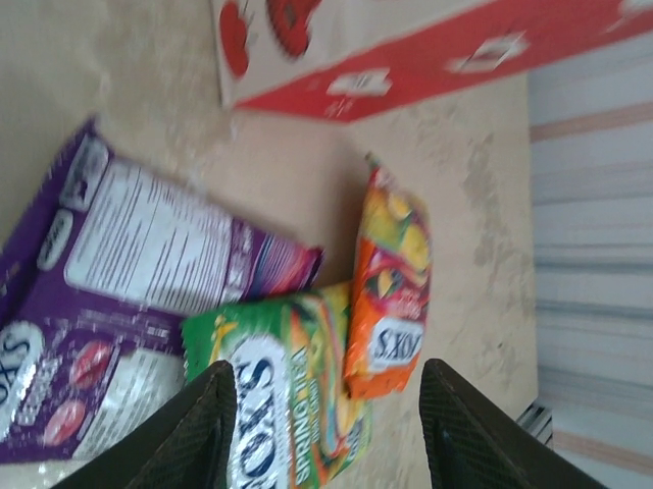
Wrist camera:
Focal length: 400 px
Depth comparison of the green packet near (285, 397) and the spot at (550, 355): the farther is the spot at (550, 355).
The spot at (239, 328) appears at a camera distance of 18.3cm.
Relative to the camera, the spot at (19, 110) sits at a depth of 15.9cm.
Of the spot at (134, 370) and the spot at (322, 358), the one with the larger depth is the spot at (322, 358).
As far as I can tell, the spot at (245, 453) is 18.5cm from the camera.
The spot at (245, 453) lies at a distance from the green packet near (285, 397) of about 3.1cm.
The spot at (603, 341) is at a depth of 62.0cm.
